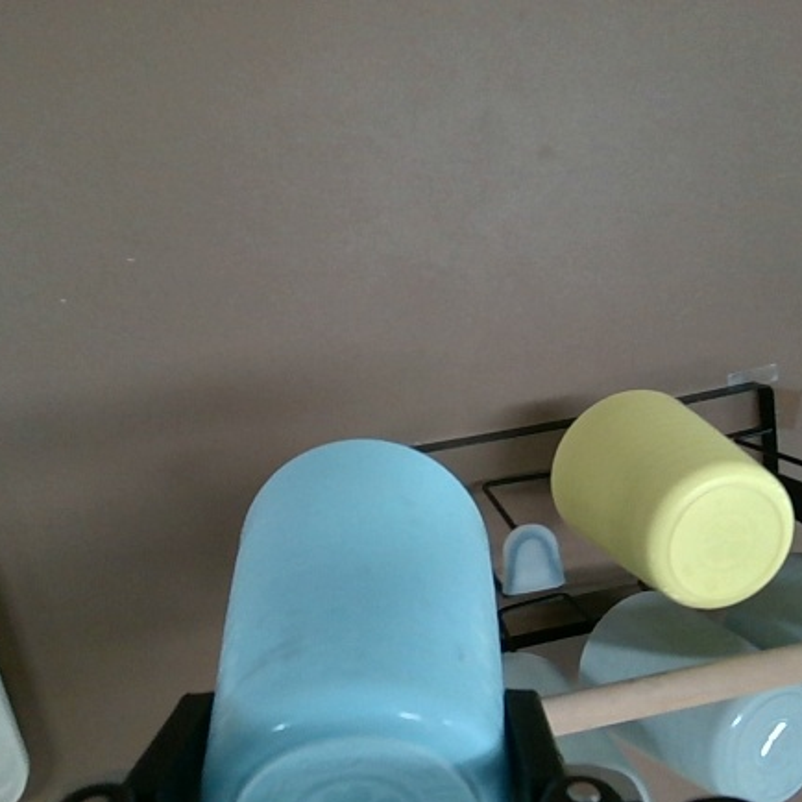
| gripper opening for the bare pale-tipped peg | 21 millimetres |
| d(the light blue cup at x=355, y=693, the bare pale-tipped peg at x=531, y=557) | 142 millimetres |
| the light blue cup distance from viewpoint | 119 millimetres |
